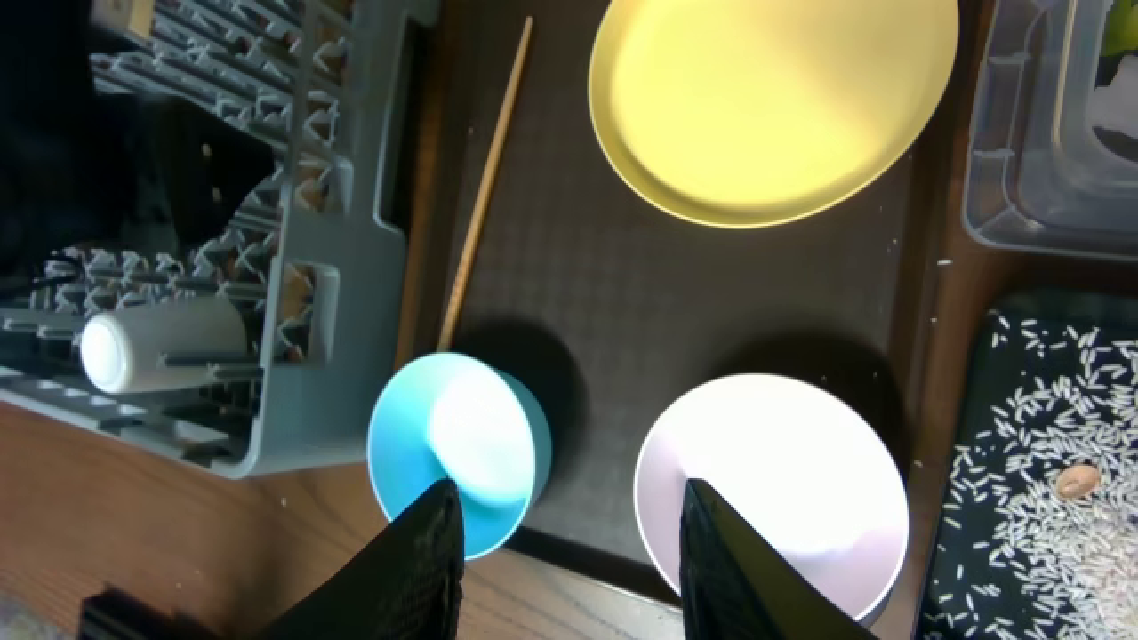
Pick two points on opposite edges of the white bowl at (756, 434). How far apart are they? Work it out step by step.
Real size ≈ 11.9 cm
Edges: (638, 469), (908, 512)
Size in the image = √((908 − 638)² + (512 − 469)²) = 273 px
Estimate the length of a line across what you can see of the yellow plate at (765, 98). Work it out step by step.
Real size ≈ 17.4 cm
Edges: (593, 113), (930, 113)
Size in the image = 930 − 593 = 337 px
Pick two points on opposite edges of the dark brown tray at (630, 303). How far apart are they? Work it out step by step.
Real size ≈ 31.5 cm
Edges: (413, 265), (921, 345)
Size in the image = √((921 − 413)² + (345 − 265)²) = 514 px
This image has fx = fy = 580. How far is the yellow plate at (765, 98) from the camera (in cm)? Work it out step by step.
Depth = focal length × real size ÷ size in the image = 580 × 17.4 ÷ 337 = 29.9 cm
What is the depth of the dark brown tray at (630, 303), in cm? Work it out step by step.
Depth = focal length × real size ÷ size in the image = 580 × 31.5 ÷ 514 = 35.5 cm
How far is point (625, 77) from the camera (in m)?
0.348
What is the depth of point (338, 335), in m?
0.373
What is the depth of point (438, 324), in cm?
40.1
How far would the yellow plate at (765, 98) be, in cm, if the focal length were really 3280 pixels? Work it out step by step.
Depth = focal length × real size ÷ size in the image = 3280 × 17.4 ÷ 337 = 169.4 cm
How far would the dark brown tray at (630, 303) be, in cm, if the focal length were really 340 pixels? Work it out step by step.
Depth = focal length × real size ÷ size in the image = 340 × 31.5 ÷ 514 = 20.8 cm
